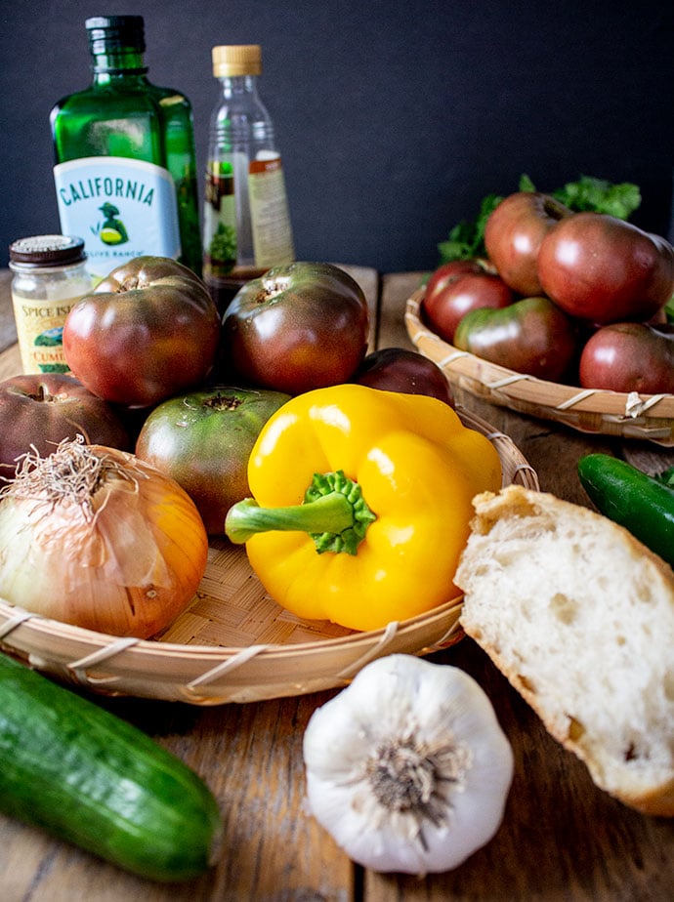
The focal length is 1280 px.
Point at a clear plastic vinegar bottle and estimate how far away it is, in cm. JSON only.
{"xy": [242, 181], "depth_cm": 81.2}
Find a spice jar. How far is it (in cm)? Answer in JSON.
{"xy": [46, 296], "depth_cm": 66.0}
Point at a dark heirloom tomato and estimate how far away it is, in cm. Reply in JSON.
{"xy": [144, 333], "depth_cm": 58.9}
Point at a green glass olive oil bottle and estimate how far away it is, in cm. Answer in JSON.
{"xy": [126, 156], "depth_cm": 73.2}
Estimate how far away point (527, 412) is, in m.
0.731
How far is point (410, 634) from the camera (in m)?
0.504
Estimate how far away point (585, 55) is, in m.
0.942
